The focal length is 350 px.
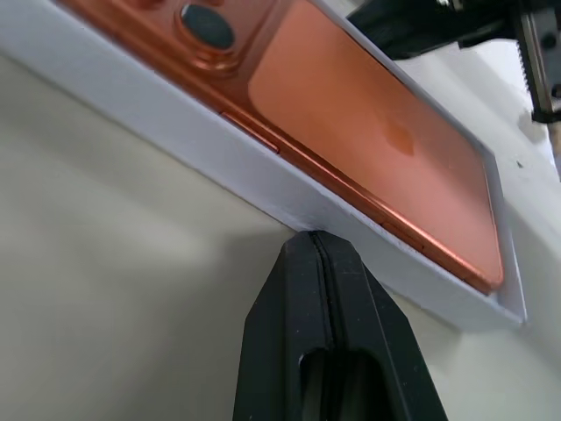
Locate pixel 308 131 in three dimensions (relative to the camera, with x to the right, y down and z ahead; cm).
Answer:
(0.8, -2.2, 9.3)

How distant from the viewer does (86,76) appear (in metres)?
0.077

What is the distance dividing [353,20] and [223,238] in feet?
0.410

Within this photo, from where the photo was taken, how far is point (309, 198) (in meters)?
0.090

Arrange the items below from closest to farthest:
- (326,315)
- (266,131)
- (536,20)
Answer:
(326,315), (266,131), (536,20)

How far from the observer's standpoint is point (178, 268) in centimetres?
8.2

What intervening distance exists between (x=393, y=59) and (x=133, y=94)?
0.419ft

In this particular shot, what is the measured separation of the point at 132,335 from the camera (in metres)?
0.072

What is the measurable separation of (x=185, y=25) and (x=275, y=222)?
0.181ft

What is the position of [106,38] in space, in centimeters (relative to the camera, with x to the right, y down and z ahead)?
(-3.7, -3.7, 7.3)

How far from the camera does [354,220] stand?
0.092 meters

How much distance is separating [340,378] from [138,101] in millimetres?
72

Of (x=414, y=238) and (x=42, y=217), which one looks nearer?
(x=42, y=217)

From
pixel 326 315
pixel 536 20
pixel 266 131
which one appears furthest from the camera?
pixel 536 20

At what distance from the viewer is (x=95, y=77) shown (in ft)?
0.252

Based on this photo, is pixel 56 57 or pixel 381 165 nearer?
pixel 56 57

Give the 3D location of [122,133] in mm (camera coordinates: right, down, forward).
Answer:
(-40, -20, 86)

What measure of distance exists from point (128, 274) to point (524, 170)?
304 millimetres

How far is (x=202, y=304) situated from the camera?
0.081 m

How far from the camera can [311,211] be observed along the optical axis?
0.093 m

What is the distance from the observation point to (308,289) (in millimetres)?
65

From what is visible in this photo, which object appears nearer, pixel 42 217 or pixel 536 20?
pixel 42 217

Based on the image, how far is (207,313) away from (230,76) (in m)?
0.057
